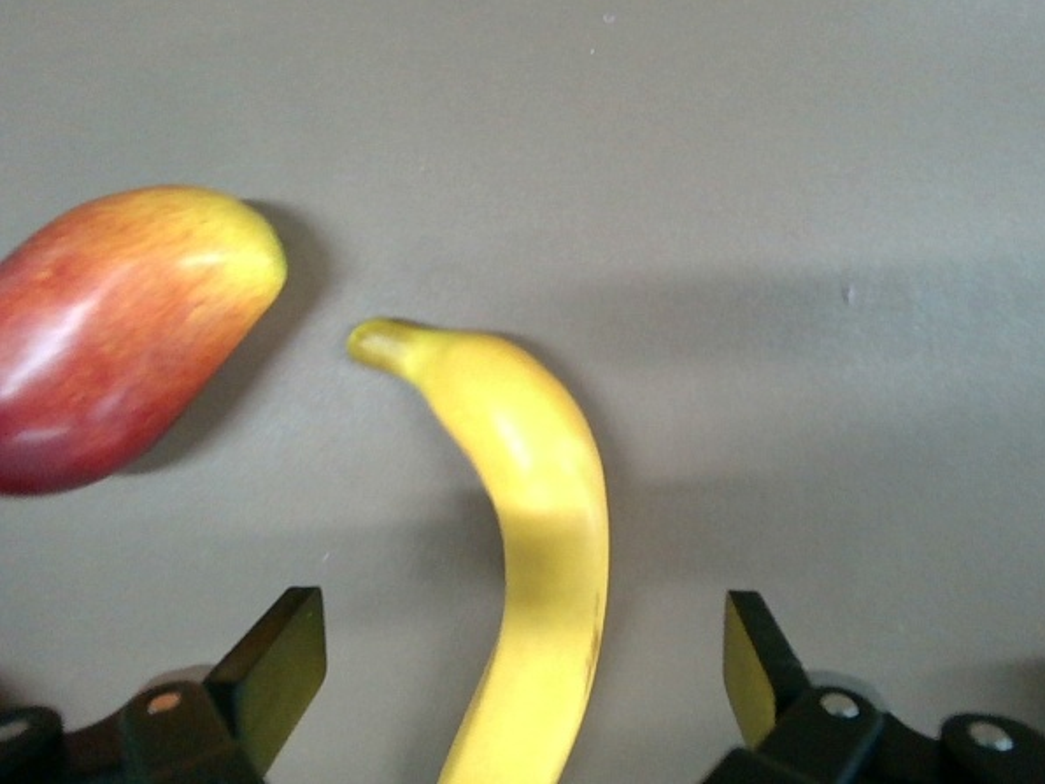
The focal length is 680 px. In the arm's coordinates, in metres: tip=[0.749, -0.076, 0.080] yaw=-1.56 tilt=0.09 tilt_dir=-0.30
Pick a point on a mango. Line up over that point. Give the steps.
Mango: pixel (123, 335)
Where the gripper would land: (529, 573)
Gap right in the picture ~ -0.111 m
Gap up in the picture ~ 0.074 m
Picture right, in the arm's axes = (cos(yaw), sin(yaw)) = (cos(-1.56), sin(-1.56)) = (0.011, -1.000)
Picture up, in the arm's axes = (-sin(yaw), cos(yaw)) = (1.000, 0.011)
Move = gap right * picture right + gap up * picture up = -0.111 * (0.011, -1.000) + 0.074 * (1.000, 0.011) = (0.073, 0.112) m
Target = tip + move = (0.749, -0.076) + (0.073, 0.112) = (0.822, 0.036) m
Length of the move = sqrt(0.073**2 + 0.112**2) = 0.134 m
Lined up already (within 0.02 m)? 0.134 >= 0.02, so no
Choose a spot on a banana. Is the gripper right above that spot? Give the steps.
Banana: pixel (533, 523)
Where the gripper would land: (529, 573)
Gap right in the picture ~ 0.002 m
Gap up in the picture ~ 0.016 m
Picture right, in the arm's axes = (cos(yaw), sin(yaw)) = (cos(-1.56), sin(-1.56)) = (0.011, -1.000)
Picture up, in the arm's axes = (-sin(yaw), cos(yaw)) = (1.000, 0.011)
Move = gap right * picture right + gap up * picture up = 0.002 * (0.011, -1.000) + 0.016 * (1.000, 0.011) = (0.016, -0.002) m
Target = tip + move = (0.749, -0.076) + (0.016, -0.002) = (0.765, -0.078) m
Length of the move = sqrt(0.016**2 + (-0.002)**2) = 0.016 m
Lined up (within 0.02 m)? 0.016 < 0.02, so yes
